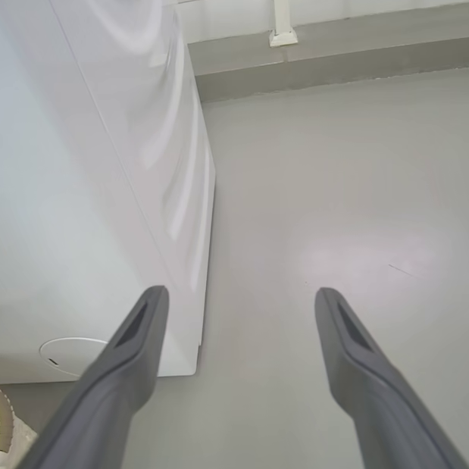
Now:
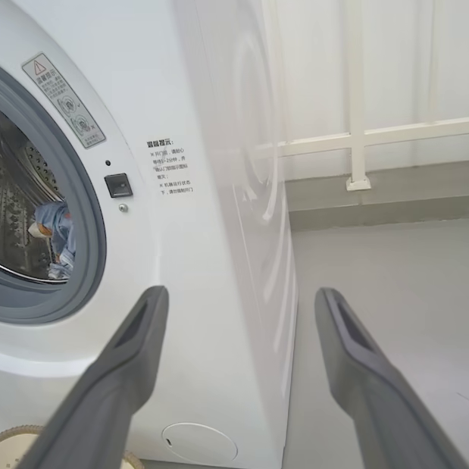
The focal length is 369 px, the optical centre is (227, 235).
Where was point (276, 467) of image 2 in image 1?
[190, 369]
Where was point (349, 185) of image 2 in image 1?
[273, 39]
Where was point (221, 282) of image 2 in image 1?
[32, 126]
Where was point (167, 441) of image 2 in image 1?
[51, 361]
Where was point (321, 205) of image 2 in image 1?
[240, 66]
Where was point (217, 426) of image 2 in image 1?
[104, 337]
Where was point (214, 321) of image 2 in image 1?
[46, 199]
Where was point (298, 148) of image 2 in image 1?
out of view
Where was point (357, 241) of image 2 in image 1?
[282, 108]
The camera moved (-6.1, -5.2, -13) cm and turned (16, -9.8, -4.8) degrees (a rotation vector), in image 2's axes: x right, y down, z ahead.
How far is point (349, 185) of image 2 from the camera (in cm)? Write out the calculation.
Same point in image 1: (273, 39)
Lens distortion: small
Without the rotation = (273, 39) rotated by (-16, 9.8, 4.8) degrees = (343, 159)
Shift in y = 159 - 185 = -26 px
Pixels from centre = 159 - 235 = -76 px
Depth = (focal length * move down - pixels from centre * move ahead) / shift = (369 * (-5.2) - (-76) * (-13)) / (-26) = (-1918.8 - 988) / (-26) = -2906.8 / (-26) = 111.8 cm
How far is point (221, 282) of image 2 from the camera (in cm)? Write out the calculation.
Same point in image 1: (32, 126)
Lens distortion: small
Without the rotation = (32, 126) rotated by (-16, 9.8, 4.8) degrees = (118, 224)
Shift in x = 118 - 221 = -103 px
Pixels from centre = 118 - 227 = -109 px
Depth = (focal length * move right - pixels from centre * move ahead) / shift = (369 * (-6.1) - (-109) * (-13)) / (-103) = (-2250.9 - 1417) / (-103) = -3667.9 / (-103) = 35.6 cm
